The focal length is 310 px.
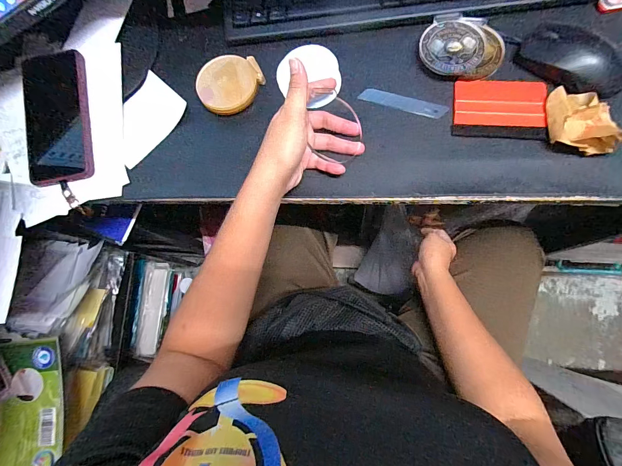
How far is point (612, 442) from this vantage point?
33.8 centimetres

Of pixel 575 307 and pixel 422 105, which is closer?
pixel 422 105

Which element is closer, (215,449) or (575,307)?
(215,449)

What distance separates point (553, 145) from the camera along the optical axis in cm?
34.4

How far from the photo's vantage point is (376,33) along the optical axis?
1.302 feet

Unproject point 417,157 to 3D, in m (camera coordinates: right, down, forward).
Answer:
(0.122, -0.087, 0.362)

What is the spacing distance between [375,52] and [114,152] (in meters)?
0.35

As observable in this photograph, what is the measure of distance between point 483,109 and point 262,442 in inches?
15.39

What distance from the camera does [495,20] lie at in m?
0.38

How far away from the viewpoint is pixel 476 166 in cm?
35.3

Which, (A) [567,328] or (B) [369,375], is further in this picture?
(A) [567,328]

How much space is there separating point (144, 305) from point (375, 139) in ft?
2.43

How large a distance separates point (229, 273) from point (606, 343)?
1094mm

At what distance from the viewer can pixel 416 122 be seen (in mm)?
372

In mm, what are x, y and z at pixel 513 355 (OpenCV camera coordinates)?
(312, 189, 485)

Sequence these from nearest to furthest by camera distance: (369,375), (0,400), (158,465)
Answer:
1. (158,465)
2. (369,375)
3. (0,400)

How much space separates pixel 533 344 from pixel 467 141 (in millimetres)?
835

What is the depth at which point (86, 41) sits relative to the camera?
16.33 inches

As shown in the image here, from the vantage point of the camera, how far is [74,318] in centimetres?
57.8

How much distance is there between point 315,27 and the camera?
0.41 m

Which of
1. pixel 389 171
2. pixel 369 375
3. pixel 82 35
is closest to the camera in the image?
pixel 369 375

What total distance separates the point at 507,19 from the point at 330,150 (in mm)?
270

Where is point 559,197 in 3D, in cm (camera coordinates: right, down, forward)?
(26.7, -3.8, 33.9)
